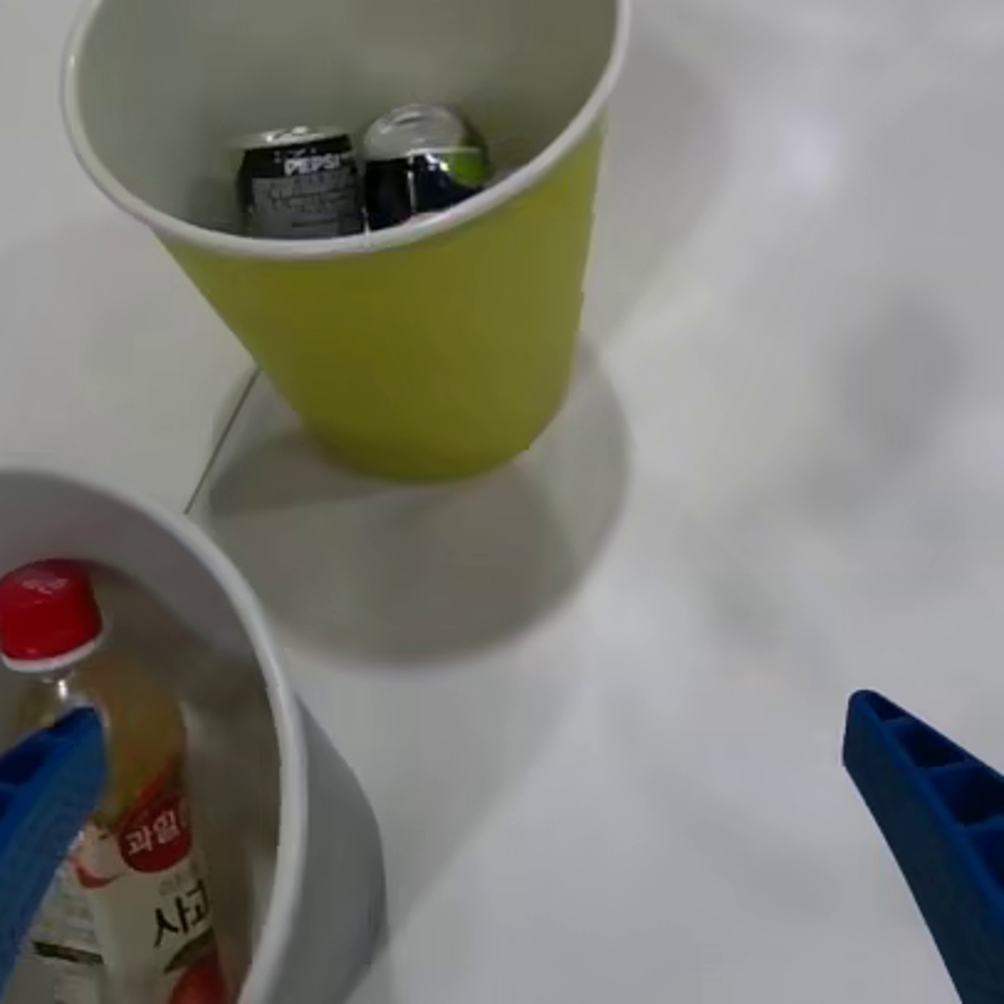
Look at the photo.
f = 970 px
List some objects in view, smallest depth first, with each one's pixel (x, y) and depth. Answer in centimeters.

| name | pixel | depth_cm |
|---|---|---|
| black soda can | [421, 159] | 42.0 |
| black soda can | [295, 181] | 43.4 |

